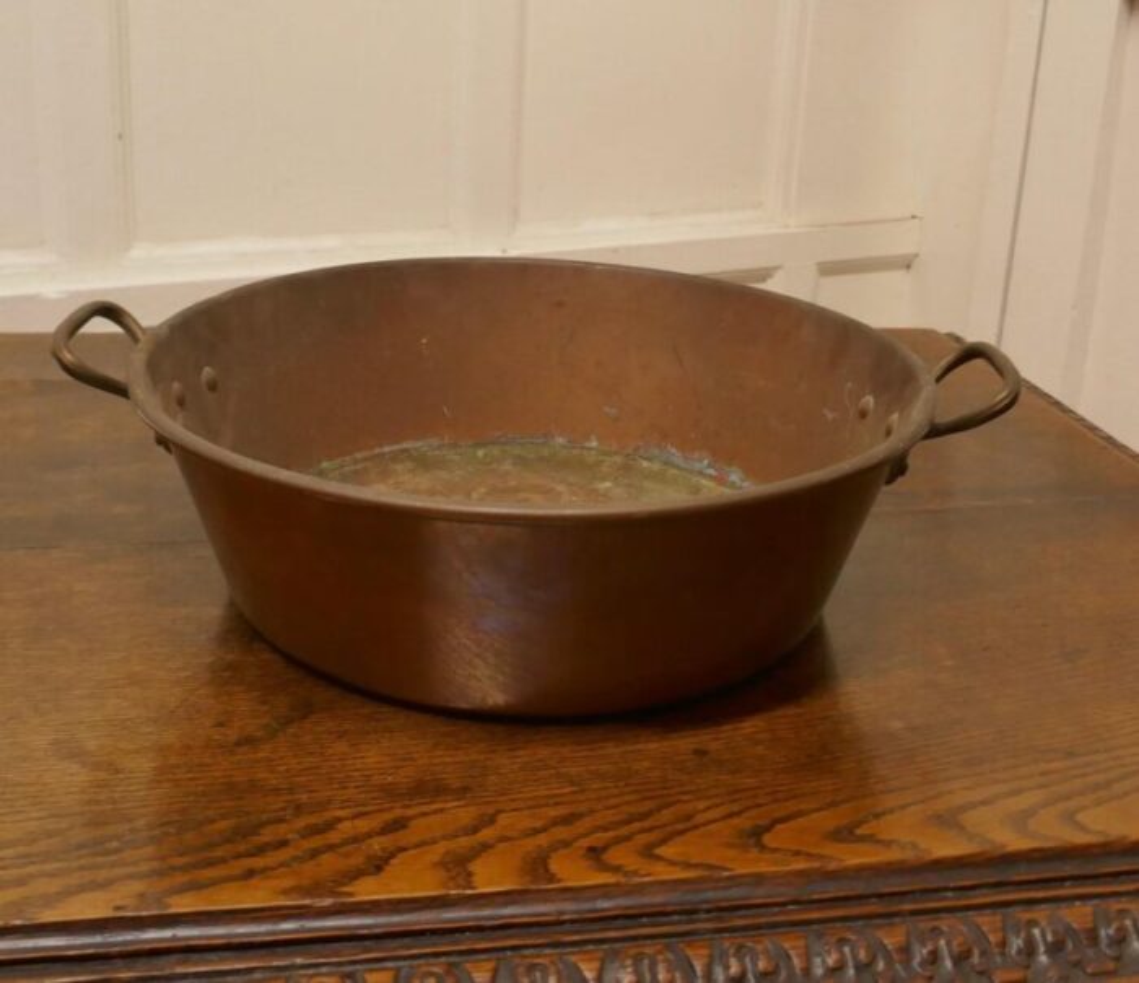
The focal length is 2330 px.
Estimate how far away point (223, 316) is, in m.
1.302
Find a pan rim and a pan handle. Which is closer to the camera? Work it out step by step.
Pan rim: at (506, 510), depth ≈ 103.0 cm
Pan handle: at (77, 327), depth ≈ 124.0 cm
Comparison: 103.0 < 124.0
Closer: pan rim
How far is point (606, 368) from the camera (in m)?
1.447
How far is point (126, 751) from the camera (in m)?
1.099
